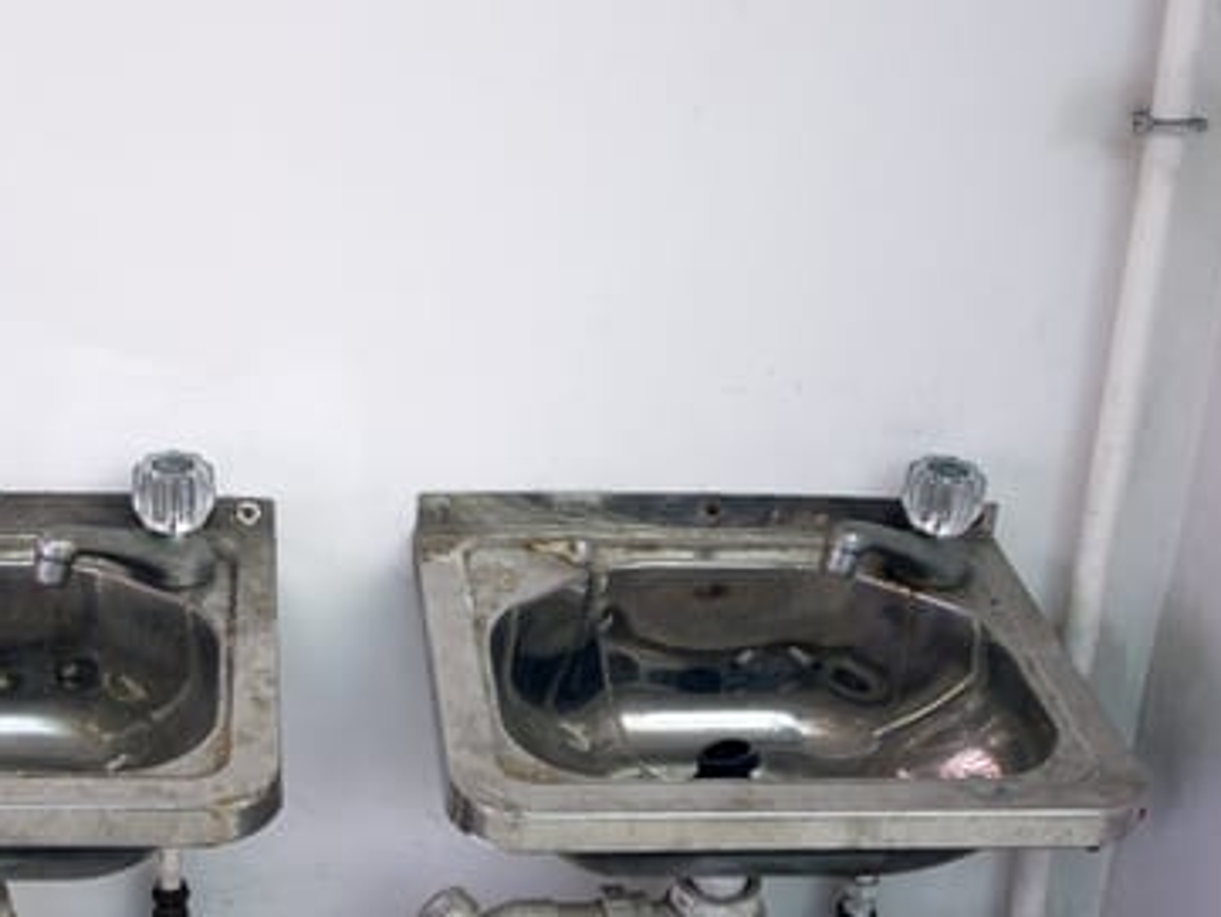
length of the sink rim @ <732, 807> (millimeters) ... 431
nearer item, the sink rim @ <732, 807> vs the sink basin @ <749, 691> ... sink rim
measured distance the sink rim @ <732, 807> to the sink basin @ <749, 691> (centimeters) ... 28.7
